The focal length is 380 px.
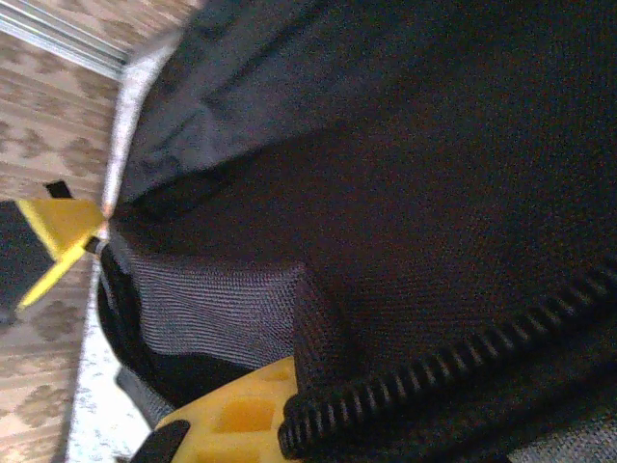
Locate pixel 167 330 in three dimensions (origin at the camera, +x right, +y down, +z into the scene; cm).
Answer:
(-5.0, 3.4, 12.9)

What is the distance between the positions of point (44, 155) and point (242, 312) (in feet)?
2.19

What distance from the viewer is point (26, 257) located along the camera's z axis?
0.592ft

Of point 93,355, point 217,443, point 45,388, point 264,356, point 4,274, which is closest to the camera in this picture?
point 217,443

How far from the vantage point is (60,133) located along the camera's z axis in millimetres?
622

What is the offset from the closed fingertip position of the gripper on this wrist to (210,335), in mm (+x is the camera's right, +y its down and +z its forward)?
(-33, -3, 24)

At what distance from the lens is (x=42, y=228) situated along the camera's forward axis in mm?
185

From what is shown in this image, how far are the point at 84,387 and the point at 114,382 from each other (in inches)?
3.81

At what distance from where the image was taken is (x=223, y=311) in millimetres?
110

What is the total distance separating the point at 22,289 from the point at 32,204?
0.04 m

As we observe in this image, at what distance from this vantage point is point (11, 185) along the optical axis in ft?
1.88

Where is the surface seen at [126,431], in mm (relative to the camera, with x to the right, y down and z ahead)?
(-244, 264, 491)

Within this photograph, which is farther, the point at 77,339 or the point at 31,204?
the point at 77,339

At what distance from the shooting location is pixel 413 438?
0.06 meters

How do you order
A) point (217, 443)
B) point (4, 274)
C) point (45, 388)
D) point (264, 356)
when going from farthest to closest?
point (45, 388)
point (4, 274)
point (264, 356)
point (217, 443)

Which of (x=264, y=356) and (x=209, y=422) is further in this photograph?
(x=264, y=356)

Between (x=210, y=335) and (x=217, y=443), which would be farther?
(x=210, y=335)

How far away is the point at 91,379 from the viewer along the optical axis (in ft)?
1.86

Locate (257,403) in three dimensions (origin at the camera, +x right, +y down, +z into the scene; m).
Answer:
(-0.010, 0.033, 0.071)

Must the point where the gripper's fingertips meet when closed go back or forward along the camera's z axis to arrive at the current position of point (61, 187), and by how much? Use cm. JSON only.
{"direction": "forward", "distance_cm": 11.5}

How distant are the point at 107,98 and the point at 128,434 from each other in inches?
21.89

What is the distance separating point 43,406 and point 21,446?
0.06m

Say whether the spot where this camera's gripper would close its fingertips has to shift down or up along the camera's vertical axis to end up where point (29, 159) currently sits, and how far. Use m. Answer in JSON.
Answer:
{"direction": "up", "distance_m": 0.149}

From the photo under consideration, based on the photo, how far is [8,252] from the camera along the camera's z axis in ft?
0.58

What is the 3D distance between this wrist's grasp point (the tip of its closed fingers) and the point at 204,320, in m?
0.04

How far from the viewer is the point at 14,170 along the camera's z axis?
577mm

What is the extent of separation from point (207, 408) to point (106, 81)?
764 mm
